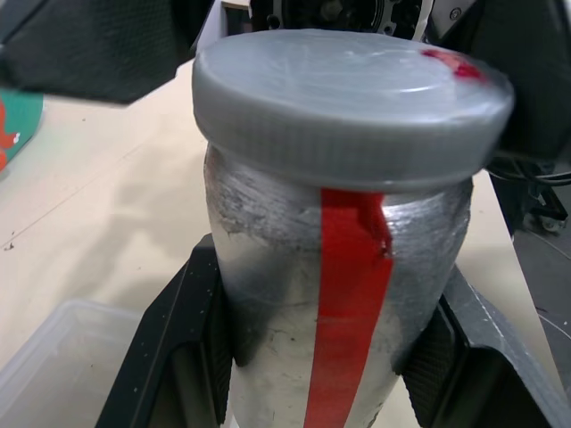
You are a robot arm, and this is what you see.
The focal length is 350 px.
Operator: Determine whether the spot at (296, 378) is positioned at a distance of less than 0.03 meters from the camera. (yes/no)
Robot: no
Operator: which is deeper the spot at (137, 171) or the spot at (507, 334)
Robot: The spot at (137, 171) is further.
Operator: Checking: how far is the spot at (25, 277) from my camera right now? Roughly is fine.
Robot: About 0.25 meters.
